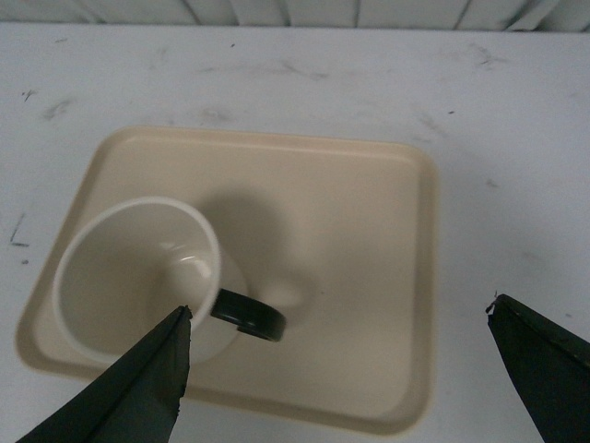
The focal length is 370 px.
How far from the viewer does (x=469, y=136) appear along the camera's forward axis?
320mm

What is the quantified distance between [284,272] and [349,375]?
8.6cm

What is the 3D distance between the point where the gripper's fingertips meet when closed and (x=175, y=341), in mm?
39

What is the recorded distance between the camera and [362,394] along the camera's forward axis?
9.54 inches

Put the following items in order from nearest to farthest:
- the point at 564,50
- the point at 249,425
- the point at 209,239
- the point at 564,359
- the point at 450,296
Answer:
the point at 564,359 → the point at 209,239 → the point at 249,425 → the point at 450,296 → the point at 564,50

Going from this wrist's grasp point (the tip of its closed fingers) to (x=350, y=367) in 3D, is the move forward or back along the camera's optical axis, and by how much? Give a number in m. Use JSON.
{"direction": "forward", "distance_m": 0.149}

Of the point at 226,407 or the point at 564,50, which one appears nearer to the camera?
the point at 226,407

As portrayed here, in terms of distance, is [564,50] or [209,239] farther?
[564,50]

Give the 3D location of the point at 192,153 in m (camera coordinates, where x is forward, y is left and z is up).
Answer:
(0.338, 0.095, 0.067)

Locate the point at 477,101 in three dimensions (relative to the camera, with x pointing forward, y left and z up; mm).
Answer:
(334, -167, 115)

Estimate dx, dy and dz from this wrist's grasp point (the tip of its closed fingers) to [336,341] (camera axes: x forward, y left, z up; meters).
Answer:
(0.157, -0.020, -0.059)

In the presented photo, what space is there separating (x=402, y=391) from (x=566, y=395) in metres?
0.182

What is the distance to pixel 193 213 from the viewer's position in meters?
0.211

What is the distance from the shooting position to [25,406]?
0.855 feet

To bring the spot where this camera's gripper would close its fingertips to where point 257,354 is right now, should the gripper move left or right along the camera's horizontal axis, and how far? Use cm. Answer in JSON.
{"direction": "left", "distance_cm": 3.5}

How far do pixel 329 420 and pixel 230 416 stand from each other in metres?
0.066

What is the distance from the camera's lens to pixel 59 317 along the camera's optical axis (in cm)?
19.5

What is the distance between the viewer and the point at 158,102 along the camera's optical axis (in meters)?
0.373

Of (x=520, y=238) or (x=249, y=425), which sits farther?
(x=520, y=238)

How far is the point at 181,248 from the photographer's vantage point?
289mm

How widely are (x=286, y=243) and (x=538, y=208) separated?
0.660 ft

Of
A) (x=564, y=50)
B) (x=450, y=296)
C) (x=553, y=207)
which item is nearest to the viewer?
(x=450, y=296)

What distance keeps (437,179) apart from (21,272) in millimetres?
358

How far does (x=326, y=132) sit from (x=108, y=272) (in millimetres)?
214

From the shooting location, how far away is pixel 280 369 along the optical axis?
0.253 meters

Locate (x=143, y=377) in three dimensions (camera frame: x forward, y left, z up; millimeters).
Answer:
(74, 31, -31)

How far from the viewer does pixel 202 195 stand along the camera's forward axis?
317 mm
